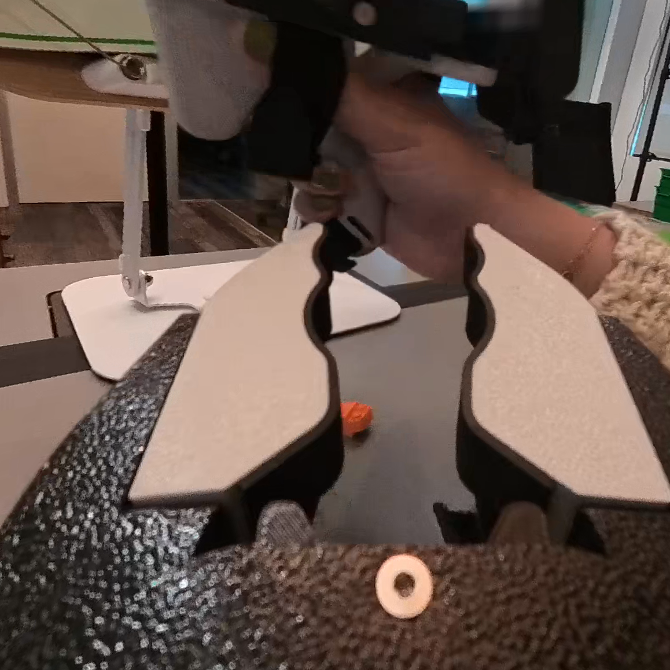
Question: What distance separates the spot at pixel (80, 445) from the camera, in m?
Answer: 0.077 metres

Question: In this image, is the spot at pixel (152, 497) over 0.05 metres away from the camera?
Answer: Yep

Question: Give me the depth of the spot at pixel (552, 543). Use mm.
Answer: 68 millimetres

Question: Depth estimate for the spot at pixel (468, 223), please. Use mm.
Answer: 176 millimetres

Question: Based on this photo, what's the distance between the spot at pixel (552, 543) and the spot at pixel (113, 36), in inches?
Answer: 10.8 inches

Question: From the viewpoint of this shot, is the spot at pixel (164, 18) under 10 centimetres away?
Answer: Nope

